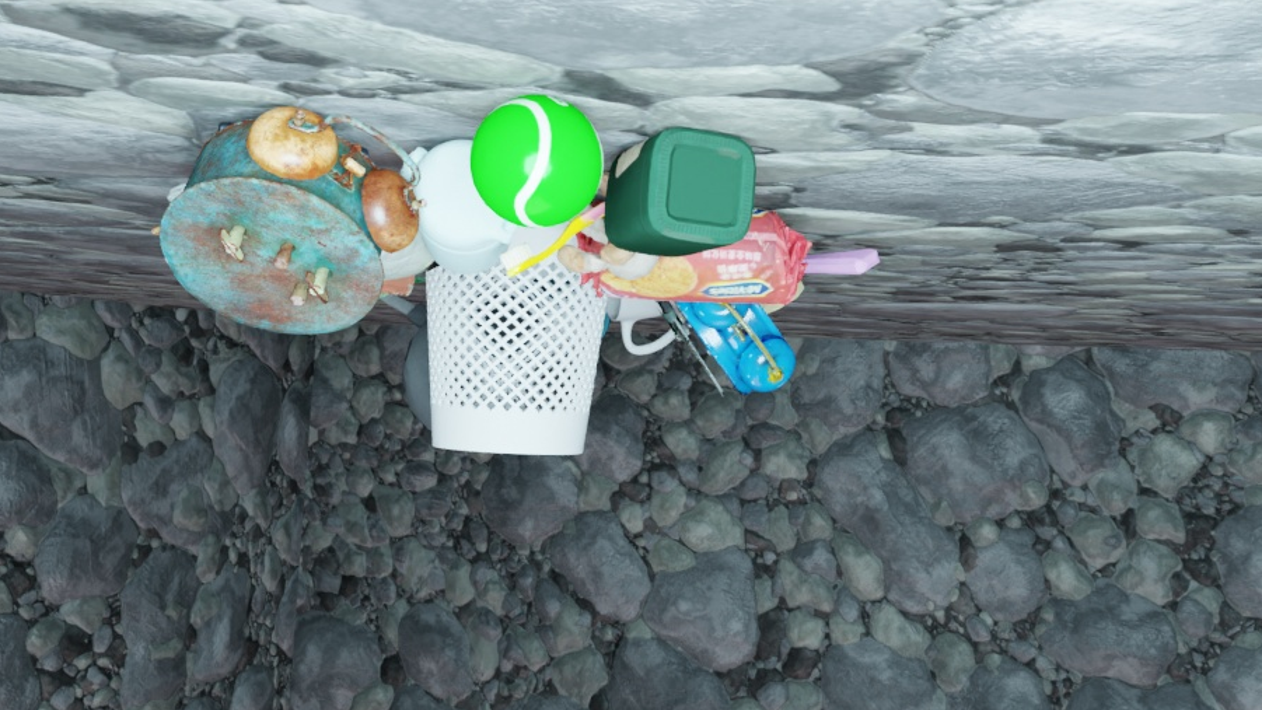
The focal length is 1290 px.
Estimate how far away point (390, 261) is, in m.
0.89
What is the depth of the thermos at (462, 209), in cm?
83.3
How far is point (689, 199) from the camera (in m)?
0.71
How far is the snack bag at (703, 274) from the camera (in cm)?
97.2
